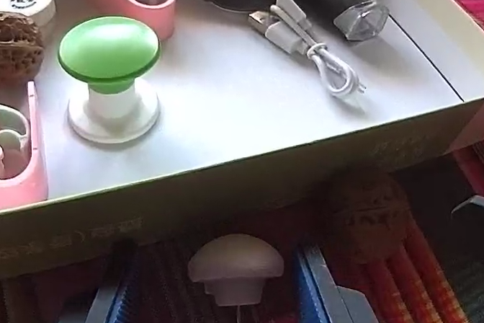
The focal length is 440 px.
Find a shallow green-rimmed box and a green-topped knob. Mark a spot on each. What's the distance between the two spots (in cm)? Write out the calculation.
Shallow green-rimmed box: at (249, 133), depth ≈ 16.1 cm
Green-topped knob: at (105, 54), depth ≈ 13.2 cm
Gap in the image plane ≈ 5.2 cm
Depth gap = 16.1 − 13.2 = 2.9 cm
Straight-line distance = √(gap in the image plane² + depth gap²) = √(5.2² + 2.9²) = 6.0 cm
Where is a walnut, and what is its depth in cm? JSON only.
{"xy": [5, 41], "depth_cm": 14.4}
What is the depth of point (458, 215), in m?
0.113
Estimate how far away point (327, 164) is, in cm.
12.7
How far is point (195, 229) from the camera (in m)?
0.133
